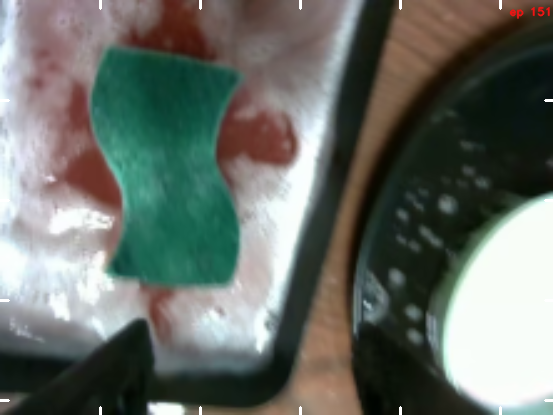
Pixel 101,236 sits 19 cm from the camera.
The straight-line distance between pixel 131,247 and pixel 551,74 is 29 cm.
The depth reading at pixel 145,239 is 19 cm.
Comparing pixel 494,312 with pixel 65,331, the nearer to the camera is pixel 65,331.
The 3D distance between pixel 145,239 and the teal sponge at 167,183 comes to 3 cm.
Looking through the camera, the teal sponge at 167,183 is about 18 cm away.
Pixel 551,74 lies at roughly 26 cm from the camera.
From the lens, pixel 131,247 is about 18 cm away.
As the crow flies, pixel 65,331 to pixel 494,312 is 29 cm.
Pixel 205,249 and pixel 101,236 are 6 cm apart.
